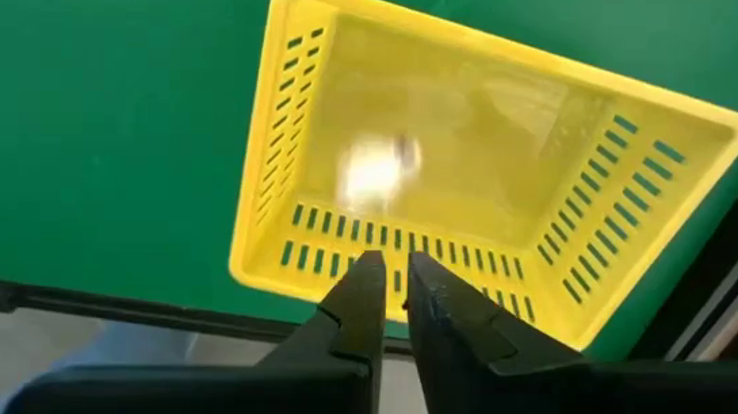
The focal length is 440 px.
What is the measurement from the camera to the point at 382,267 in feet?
0.311

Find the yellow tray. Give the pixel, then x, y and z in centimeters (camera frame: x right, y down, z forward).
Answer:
(635, 232), at (10.4, 1.0, 17.3)

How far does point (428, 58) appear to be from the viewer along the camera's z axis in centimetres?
18.0

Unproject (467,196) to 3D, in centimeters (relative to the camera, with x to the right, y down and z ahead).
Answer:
(4.8, -0.5, 21.5)

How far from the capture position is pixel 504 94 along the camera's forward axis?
18.7 centimetres

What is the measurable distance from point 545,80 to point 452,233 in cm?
8.4

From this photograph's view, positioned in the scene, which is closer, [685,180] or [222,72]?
[685,180]

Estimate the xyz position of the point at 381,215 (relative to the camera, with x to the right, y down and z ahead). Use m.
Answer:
(0.006, 0.004, 0.222)

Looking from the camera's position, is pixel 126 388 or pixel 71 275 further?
pixel 71 275

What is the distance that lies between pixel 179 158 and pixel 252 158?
82 mm

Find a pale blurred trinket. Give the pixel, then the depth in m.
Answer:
(378, 171), 0.208 m

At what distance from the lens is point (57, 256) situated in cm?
23.9

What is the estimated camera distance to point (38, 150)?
0.205 metres

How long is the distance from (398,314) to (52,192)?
7.21 inches

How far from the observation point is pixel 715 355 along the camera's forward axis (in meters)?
0.269

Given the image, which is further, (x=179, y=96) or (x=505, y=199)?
(x=505, y=199)

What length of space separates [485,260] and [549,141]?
0.065 metres

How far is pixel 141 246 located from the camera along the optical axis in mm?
234

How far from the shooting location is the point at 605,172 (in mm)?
192
